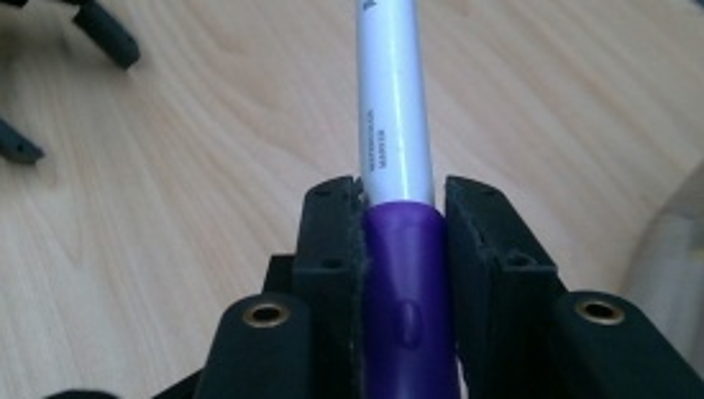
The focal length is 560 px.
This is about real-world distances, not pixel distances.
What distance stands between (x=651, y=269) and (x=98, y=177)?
285 mm

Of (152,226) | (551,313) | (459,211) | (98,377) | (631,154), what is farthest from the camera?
(631,154)

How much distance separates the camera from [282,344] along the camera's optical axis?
0.064 metres

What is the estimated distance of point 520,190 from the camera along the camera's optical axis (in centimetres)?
31.9

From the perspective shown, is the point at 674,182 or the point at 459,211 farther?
the point at 674,182

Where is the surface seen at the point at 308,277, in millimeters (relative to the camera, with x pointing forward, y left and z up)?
(74, 6, -10)

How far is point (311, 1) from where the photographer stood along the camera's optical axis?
387 millimetres

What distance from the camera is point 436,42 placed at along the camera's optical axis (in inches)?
14.88

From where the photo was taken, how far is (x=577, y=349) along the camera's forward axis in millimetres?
63

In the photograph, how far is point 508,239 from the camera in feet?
0.266

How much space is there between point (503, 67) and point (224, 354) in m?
0.346

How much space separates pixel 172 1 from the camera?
37.3 centimetres

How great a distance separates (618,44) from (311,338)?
405 millimetres

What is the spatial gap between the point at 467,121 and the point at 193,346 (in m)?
0.204

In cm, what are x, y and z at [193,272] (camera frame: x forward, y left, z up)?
(27.3, 7.7, -3.6)

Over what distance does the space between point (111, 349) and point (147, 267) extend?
0.041m

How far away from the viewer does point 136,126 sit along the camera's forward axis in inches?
12.43

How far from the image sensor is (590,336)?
6.4 centimetres

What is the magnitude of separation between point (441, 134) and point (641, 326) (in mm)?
275

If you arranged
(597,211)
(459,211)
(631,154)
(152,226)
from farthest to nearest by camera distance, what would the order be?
1. (631,154)
2. (597,211)
3. (152,226)
4. (459,211)

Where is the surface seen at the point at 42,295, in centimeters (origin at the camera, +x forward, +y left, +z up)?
(26.0, 14.4, -4.5)

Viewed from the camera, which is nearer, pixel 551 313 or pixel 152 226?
pixel 551 313

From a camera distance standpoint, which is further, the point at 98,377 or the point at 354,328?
the point at 98,377
